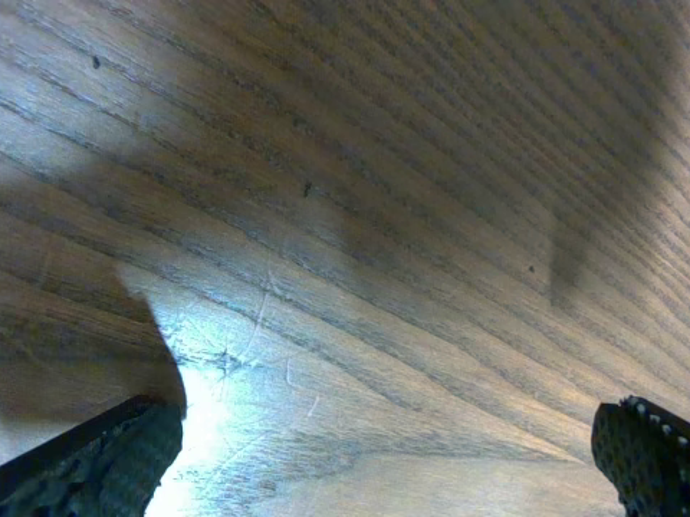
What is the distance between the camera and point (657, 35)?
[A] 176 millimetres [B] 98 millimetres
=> [B]
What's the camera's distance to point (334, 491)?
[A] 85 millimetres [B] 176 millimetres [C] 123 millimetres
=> [C]
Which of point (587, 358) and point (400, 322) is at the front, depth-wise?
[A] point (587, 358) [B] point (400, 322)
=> [B]
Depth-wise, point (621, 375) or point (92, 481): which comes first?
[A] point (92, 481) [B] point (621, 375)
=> [A]
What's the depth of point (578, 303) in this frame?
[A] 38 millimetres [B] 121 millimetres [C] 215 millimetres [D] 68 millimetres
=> [B]
